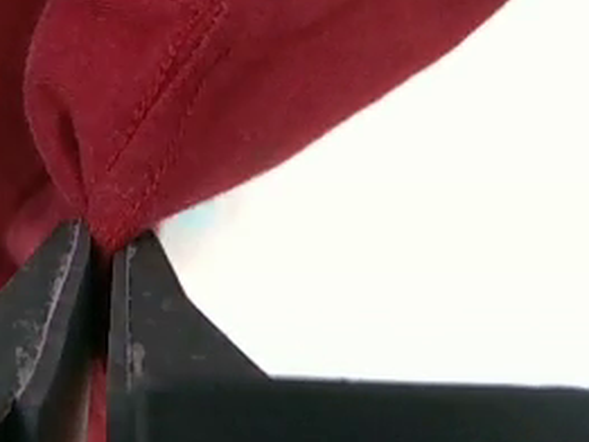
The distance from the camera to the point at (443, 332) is forty-four centimetres.
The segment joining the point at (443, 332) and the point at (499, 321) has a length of three centimetres.
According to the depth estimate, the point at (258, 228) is forty-three centimetres from the camera.
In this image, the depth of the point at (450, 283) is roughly forty-four centimetres.
